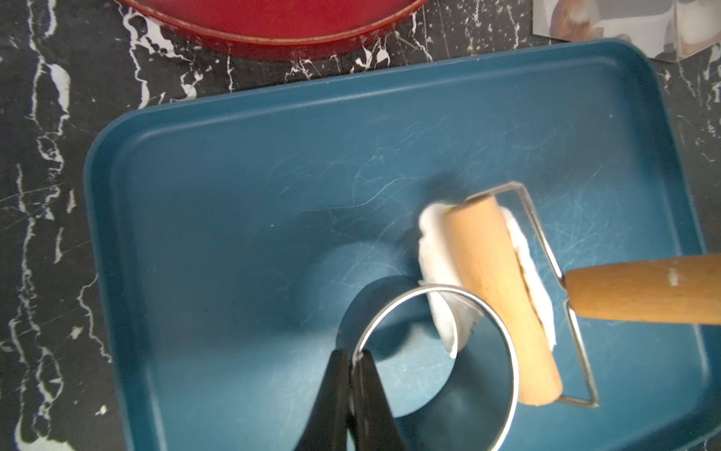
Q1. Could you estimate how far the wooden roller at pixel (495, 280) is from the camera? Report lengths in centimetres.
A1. About 14.0 cm.

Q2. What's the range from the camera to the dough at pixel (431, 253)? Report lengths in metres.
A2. Roughly 0.154 m.

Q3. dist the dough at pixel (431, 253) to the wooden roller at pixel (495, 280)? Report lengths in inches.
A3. Roughly 1.4 in in a straight line.

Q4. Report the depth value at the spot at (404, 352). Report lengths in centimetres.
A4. Depth: 15.6 cm.

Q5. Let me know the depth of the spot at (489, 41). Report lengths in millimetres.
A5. Roughly 185 mm from the viewpoint.

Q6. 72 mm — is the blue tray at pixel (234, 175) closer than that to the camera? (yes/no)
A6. no

